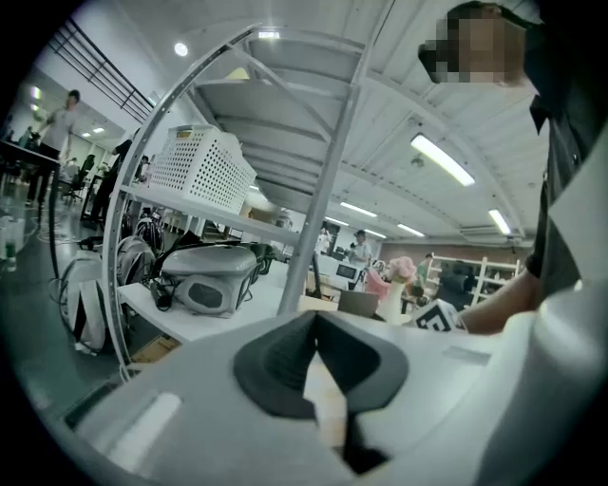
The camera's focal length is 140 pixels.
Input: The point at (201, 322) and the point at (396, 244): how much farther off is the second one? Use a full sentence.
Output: Relative to the point at (201, 322), the point at (396, 244) is further back by 4.87 m.
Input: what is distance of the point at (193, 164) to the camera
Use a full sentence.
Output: From the lens, the point at (193, 164) is about 0.29 m away.
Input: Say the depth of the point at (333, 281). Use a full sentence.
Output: The range from the camera to the point at (333, 281) is 1.90 m.
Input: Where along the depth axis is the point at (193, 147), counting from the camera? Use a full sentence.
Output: The point at (193, 147) has a depth from the camera of 0.29 m.
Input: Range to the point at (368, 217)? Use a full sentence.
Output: The depth of the point at (368, 217) is 4.53 m.
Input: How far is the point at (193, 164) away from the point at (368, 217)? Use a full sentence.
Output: The 3D distance between the point at (193, 164) and the point at (368, 217) comes to 4.80 m.
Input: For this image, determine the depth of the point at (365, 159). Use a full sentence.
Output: The point at (365, 159) has a depth from the camera of 2.52 m.
